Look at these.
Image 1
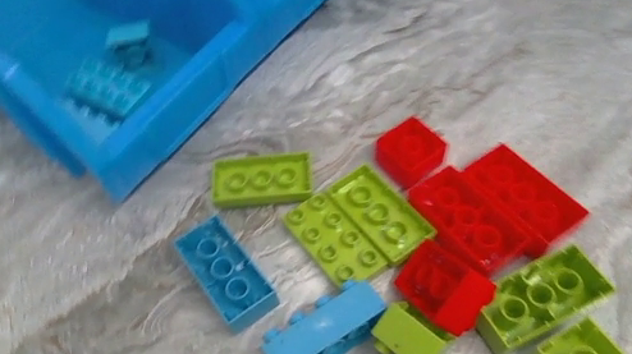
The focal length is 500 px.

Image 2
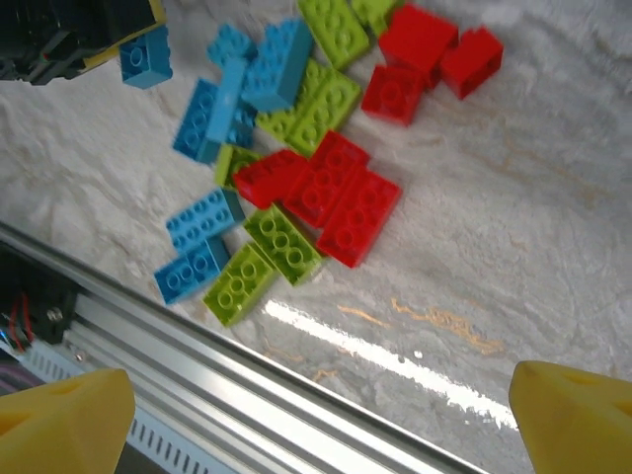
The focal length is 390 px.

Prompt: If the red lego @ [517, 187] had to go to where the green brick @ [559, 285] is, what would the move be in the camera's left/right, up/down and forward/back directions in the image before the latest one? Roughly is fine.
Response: right 12mm, down 54mm, back 21mm

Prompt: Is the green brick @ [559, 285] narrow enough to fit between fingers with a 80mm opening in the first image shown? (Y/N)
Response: Y

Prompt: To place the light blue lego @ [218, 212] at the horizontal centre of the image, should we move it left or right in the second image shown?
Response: right

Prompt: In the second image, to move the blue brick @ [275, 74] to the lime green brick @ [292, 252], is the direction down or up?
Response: down

